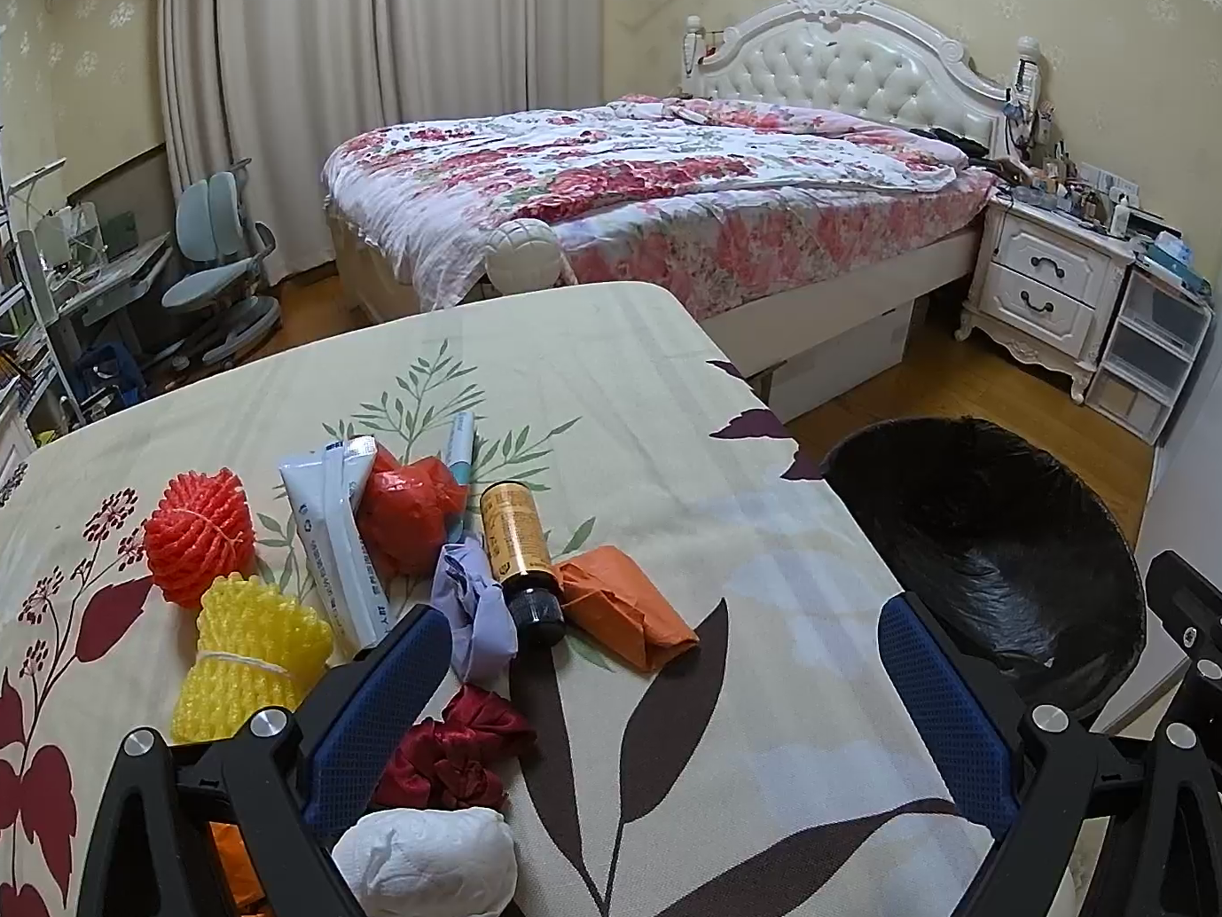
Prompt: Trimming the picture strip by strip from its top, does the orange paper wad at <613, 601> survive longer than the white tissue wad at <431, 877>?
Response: No

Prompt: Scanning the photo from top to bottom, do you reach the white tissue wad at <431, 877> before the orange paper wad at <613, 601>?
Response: No

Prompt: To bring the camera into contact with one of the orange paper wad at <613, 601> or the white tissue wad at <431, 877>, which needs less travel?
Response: The white tissue wad

